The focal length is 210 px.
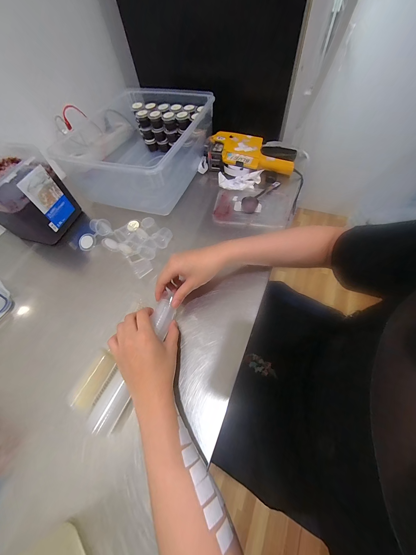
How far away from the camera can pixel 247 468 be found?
408mm

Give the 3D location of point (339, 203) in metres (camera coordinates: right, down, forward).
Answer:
(0.791, -0.448, 1.259)

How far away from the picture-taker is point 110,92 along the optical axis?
0.71m

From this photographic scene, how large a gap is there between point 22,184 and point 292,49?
0.65 meters

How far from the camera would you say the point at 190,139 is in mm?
549

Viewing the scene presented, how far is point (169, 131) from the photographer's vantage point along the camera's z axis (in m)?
0.58

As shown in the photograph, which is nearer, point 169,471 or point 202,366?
point 169,471

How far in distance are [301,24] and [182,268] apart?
22.22 inches

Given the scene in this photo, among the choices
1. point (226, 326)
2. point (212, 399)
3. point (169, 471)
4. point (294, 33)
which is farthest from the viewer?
point (294, 33)

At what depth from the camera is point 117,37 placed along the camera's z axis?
0.59 metres

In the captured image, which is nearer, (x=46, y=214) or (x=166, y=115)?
(x=46, y=214)

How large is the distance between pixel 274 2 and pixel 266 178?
0.30 metres

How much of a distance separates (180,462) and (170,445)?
0.067 feet

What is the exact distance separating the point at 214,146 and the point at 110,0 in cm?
44.0

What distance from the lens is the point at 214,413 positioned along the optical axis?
31.3cm

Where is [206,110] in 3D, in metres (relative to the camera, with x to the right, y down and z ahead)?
(-0.005, -0.431, 0.538)

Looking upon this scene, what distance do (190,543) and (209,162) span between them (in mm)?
672

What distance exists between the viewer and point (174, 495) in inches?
8.90

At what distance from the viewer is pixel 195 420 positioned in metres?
0.30

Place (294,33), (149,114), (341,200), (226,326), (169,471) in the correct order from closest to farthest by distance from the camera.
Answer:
(169,471)
(226,326)
(294,33)
(149,114)
(341,200)

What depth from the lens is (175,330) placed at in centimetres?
34.1

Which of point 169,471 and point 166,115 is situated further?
point 166,115

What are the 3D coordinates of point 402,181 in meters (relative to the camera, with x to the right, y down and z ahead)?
(1.020, -0.502, 1.094)
